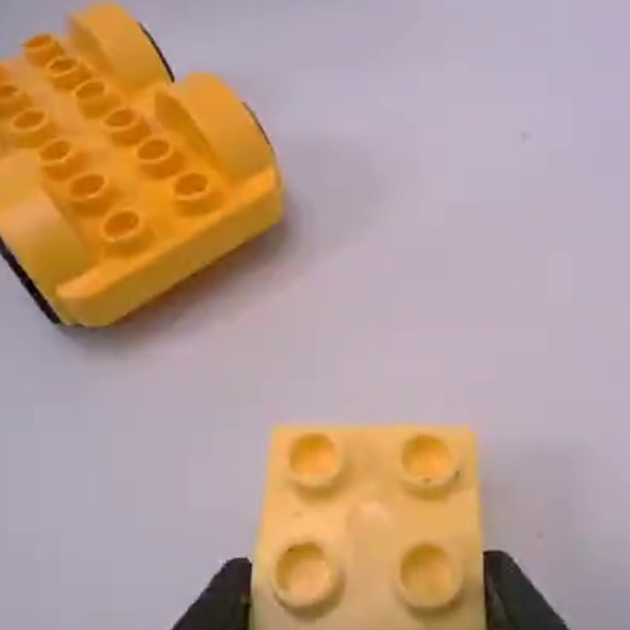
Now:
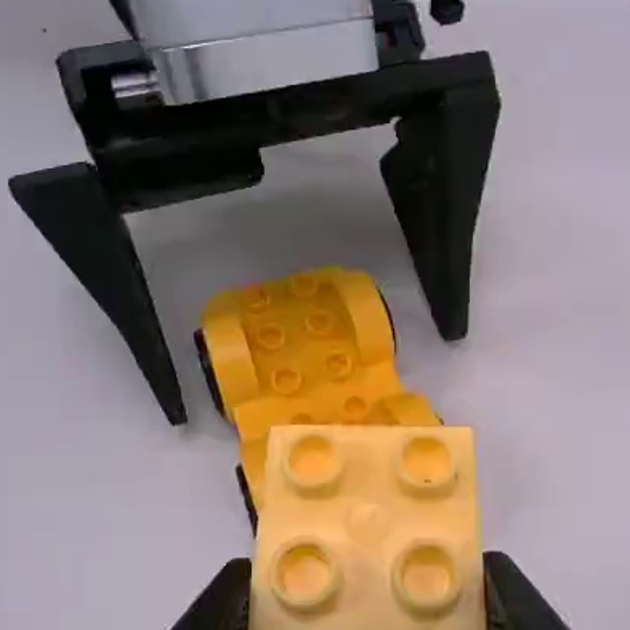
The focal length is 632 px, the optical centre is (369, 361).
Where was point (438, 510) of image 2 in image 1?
moved
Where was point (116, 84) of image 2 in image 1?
out of view
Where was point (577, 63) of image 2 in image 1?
out of view
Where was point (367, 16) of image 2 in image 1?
out of view
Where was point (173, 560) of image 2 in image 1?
out of view
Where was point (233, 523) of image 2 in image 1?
[26, 321]
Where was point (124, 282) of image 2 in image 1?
moved
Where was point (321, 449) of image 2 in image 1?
moved
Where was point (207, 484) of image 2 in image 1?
out of view
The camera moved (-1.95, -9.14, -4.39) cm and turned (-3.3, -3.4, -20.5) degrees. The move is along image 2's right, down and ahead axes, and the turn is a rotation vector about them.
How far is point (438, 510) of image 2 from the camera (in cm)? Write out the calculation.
In image 1: it moved, so can't triangulate
Estimated depth: about 9.2 cm
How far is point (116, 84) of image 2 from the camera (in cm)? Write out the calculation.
In image 1: out of view, so can't triangulate
Estimated depth: about 16.0 cm
